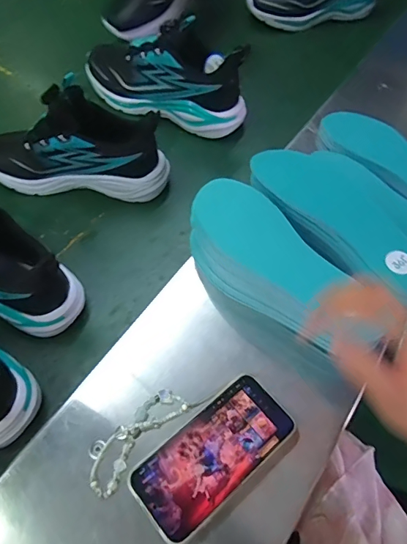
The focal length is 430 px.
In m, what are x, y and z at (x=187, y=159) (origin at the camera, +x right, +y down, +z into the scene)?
(-0.023, -0.164, 0.632)

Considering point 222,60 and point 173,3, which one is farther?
point 173,3

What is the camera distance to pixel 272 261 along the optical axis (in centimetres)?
42.3

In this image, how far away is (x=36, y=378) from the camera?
46.3 cm

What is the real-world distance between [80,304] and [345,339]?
0.312m

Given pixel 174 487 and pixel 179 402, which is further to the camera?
pixel 179 402

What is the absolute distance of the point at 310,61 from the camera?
2.485 feet

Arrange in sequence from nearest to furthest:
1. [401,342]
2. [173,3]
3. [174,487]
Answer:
[401,342]
[174,487]
[173,3]

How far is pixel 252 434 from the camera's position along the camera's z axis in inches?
15.75

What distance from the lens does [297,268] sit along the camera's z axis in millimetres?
421

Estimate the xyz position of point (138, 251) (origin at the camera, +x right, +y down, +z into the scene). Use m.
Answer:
(-0.084, -0.027, 0.558)

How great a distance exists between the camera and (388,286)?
0.410 m

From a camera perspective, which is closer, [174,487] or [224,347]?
[174,487]

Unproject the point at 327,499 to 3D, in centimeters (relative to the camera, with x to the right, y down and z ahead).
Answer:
(14.3, 26.2, 49.8)

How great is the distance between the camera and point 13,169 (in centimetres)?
57.8

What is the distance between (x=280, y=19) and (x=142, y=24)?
0.261m

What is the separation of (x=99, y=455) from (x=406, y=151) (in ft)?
1.705

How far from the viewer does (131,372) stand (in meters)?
0.445

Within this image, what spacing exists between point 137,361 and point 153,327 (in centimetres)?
4.4

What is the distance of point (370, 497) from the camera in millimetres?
511

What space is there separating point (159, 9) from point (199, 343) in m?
0.562

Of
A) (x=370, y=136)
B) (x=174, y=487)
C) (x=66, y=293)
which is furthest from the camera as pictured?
(x=370, y=136)
